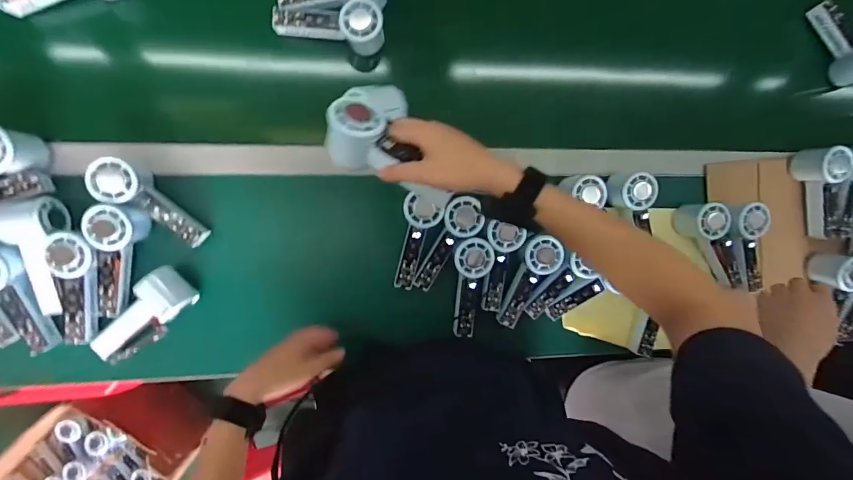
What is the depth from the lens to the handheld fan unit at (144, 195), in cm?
54.8
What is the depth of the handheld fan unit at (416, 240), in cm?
58.6
